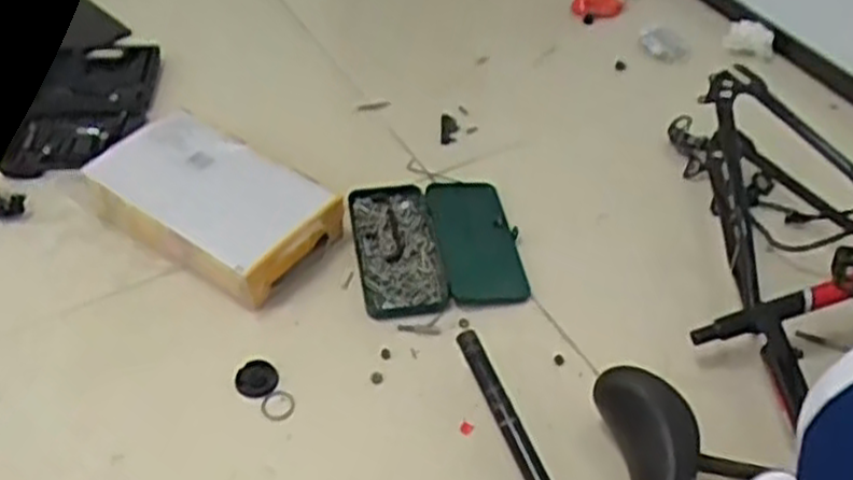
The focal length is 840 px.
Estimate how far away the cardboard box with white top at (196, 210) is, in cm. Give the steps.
Opposite edges: (115, 144), (304, 258)
Physical size ≈ 32.4 cm
Size in pixels = √((304 − 115)² + (258 − 144)²) = 221 px
Depth = focal length × physical size / size in pixels = 840 × 32.4 / 221 = 123.1 cm
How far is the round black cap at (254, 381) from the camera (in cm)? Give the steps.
Opposite edges: (234, 379), (279, 379)
Physical size ≈ 5.8 cm
Size in pixels = 279 − 234 = 45 px
Depth = focal length × physical size / size in pixels = 840 × 5.8 / 45 = 108.3 cm
